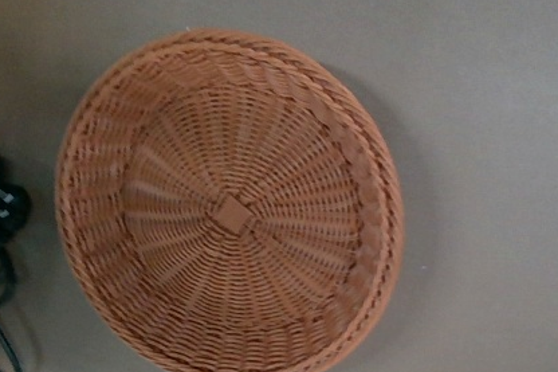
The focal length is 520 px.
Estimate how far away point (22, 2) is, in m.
0.45
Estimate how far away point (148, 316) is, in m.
0.48
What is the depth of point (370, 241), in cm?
41.8
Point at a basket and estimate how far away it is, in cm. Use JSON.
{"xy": [232, 208], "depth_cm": 45.3}
